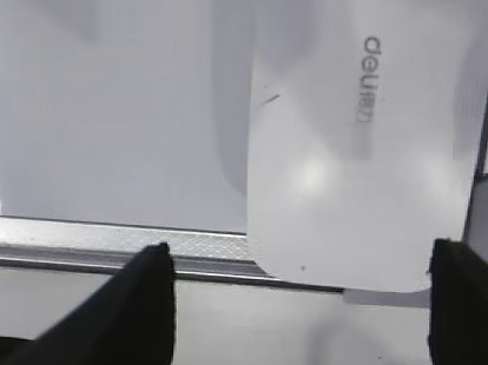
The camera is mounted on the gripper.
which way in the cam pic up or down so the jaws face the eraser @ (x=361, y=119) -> up
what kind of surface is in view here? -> It's a smooth, pale, slightly glossy surface with a silver metal strip running across it.
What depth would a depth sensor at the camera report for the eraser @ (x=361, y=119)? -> 157 mm
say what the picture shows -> A close-up of a white rounded-rectangular object with deli branding, over a pale panel with a metal edge, with dark gripper fingers at the bottom.
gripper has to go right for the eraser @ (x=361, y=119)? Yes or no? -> yes
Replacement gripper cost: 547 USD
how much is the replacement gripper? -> The replacement gripper costs 547 USD.
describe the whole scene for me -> A white, rounded-corner piece marked "deli" sits on the right, overlapping a silver metal strip along a pale glossy panel. Below the strip is another light surface. Two blurry dark gripper fingers come in at the lower left and lower right.
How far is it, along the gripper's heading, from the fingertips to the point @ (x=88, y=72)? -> 90 mm
